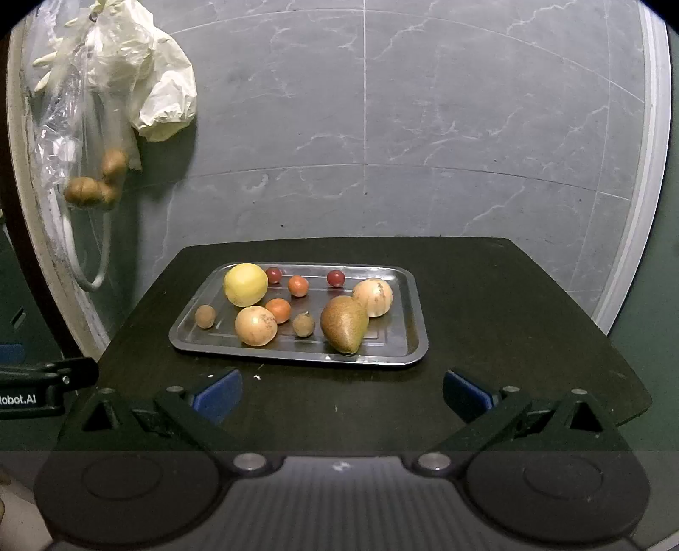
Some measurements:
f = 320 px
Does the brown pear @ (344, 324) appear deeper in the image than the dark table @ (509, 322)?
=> Nope
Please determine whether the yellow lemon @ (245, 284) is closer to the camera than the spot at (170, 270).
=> Yep
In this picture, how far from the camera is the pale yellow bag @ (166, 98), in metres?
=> It's 0.377 m away.
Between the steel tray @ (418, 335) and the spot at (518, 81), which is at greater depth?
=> The spot at (518, 81) lies farther out.
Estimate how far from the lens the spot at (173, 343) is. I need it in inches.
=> I'd estimate 12.8 in.
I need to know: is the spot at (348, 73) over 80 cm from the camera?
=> Nope
